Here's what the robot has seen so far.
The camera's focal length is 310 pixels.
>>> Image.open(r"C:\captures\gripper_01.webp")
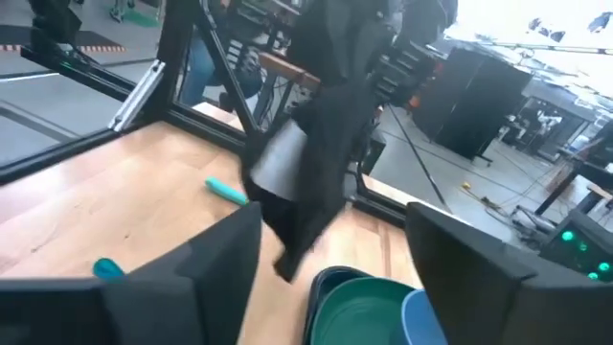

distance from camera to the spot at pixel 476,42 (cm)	434.0
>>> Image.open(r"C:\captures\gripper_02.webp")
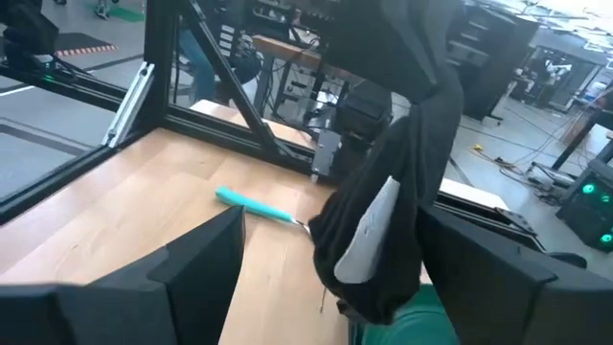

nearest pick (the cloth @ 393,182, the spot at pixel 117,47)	cloth @ 393,182
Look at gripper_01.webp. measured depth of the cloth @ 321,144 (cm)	18.3
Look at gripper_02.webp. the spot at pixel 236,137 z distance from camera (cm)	56.4
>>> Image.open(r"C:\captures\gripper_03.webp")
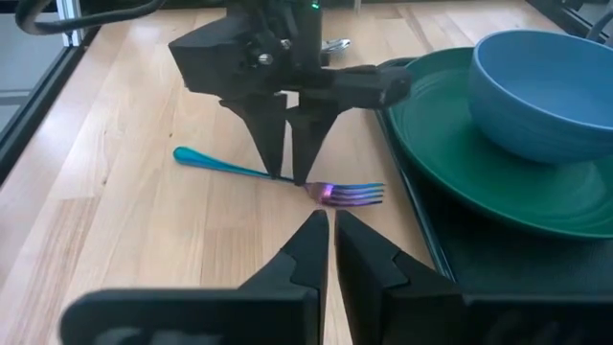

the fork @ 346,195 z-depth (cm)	27.1
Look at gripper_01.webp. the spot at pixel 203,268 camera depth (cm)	6.5
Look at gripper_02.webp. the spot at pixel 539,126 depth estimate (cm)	411.5
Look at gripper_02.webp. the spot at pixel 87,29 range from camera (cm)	346.5
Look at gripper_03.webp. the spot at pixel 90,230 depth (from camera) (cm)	24.9
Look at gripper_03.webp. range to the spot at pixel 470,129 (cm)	31.8
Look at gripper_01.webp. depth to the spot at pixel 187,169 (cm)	49.5
